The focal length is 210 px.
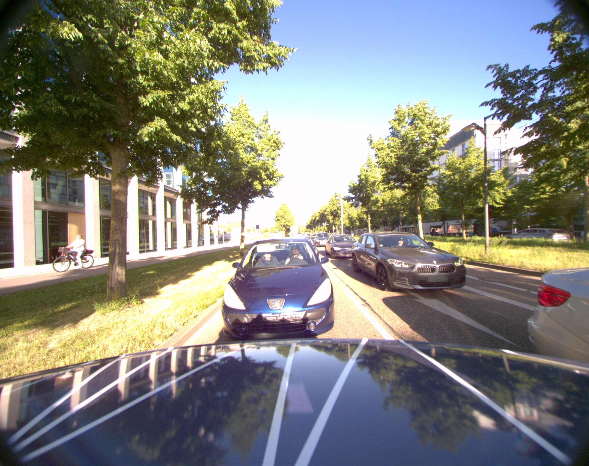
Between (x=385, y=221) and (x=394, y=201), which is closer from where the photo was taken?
(x=394, y=201)

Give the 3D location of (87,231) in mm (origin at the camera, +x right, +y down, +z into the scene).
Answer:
(-14749, -243, 14678)

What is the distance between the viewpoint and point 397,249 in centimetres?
680

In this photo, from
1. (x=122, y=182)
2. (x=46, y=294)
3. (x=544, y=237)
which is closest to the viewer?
(x=122, y=182)

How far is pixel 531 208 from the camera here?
2525cm

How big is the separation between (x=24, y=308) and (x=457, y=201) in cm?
3245

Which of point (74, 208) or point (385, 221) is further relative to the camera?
point (385, 221)

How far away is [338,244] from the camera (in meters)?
12.5

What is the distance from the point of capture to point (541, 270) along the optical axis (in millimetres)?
6638

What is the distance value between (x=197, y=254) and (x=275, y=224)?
34.1m

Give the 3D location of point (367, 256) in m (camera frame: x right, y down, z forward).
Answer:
(2.19, 0.65, 6.32)

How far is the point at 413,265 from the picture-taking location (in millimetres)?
4731

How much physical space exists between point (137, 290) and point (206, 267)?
4399 mm

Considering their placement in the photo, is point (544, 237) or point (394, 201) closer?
point (544, 237)

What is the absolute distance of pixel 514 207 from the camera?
27404mm

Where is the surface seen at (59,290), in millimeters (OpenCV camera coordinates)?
(-8046, 1870, 7055)

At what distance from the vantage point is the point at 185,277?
27.0 feet

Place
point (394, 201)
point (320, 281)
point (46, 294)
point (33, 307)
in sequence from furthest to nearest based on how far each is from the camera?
point (394, 201), point (46, 294), point (33, 307), point (320, 281)

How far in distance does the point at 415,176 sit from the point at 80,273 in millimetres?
19033

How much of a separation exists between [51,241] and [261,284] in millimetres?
19074

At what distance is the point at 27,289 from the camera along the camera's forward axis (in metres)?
7.06

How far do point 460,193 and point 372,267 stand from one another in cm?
2797

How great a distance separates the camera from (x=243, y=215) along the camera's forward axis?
1459 cm
